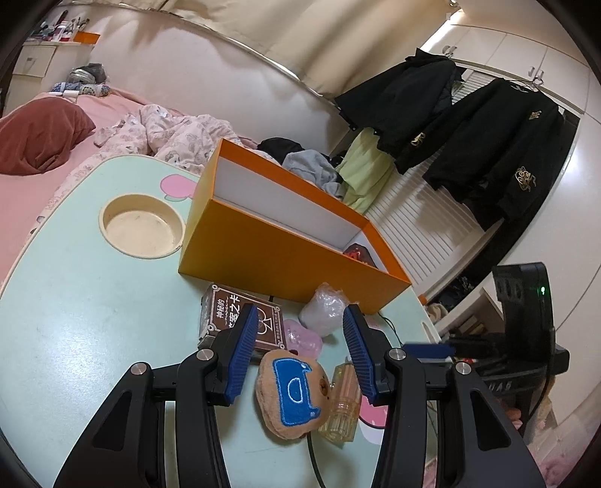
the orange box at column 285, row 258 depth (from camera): 170 mm
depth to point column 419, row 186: 960 mm
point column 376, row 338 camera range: 87 mm
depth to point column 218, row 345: 82 mm
